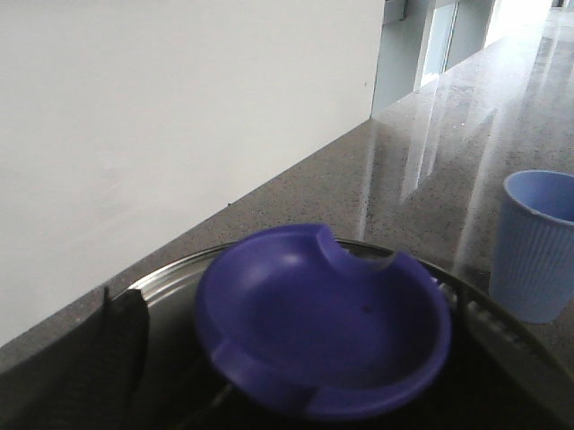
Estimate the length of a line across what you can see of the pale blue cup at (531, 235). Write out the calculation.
Physical span ~ 12.6 cm
Endpoints: (531, 170), (531, 322)
Apparent span = 322 - 170 = 152 px
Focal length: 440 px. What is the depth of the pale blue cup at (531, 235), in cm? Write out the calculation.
Depth = focal length * physical span / apparent span = 440 * 12.6 / 152 = 36.5 cm
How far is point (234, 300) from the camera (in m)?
0.101
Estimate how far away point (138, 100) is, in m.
0.363
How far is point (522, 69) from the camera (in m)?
1.057
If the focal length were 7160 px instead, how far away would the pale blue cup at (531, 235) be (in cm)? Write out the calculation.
Depth = focal length * physical span / apparent span = 7160 * 12.6 / 152 = 593.5 cm
